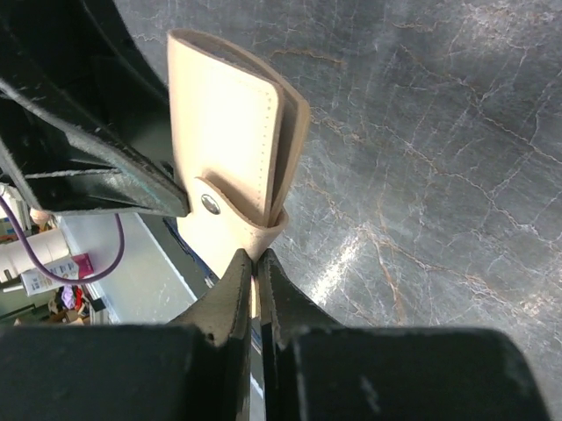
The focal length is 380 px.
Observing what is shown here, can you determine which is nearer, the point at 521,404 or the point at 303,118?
the point at 521,404

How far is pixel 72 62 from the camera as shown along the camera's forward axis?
17.7cm

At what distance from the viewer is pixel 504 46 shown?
16.7 cm

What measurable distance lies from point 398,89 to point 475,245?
9.0 centimetres

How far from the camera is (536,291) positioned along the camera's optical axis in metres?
0.185

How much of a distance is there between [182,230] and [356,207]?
0.114 metres

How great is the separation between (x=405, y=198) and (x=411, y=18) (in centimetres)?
9.3

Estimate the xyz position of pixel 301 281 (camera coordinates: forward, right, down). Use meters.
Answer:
(0.307, 0.016, 0.057)

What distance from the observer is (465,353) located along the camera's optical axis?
0.032 metres

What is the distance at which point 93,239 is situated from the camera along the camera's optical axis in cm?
73.2

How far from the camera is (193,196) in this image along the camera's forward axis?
165 millimetres

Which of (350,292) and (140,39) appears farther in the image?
(140,39)

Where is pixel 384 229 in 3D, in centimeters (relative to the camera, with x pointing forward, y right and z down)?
(23.7, 6.3, 1.2)

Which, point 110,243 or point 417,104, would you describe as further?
point 110,243

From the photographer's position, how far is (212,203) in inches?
5.84

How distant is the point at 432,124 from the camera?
0.198m

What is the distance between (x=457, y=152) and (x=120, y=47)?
0.178 meters

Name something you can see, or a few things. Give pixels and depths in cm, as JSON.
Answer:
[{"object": "holder", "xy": [227, 123], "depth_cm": 12.7}]
